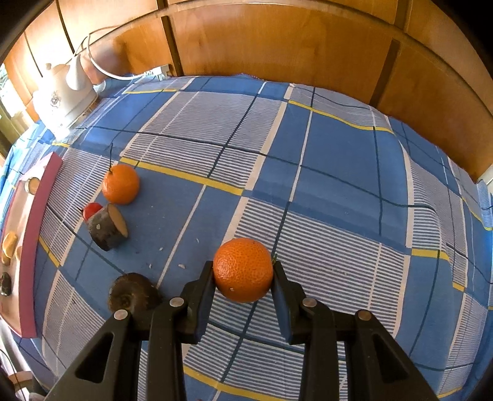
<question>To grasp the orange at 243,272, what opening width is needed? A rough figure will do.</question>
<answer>3 centimeters</answer>
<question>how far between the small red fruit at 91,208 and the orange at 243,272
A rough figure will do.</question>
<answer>16 centimeters</answer>
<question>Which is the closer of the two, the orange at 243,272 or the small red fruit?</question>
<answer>The orange</answer>
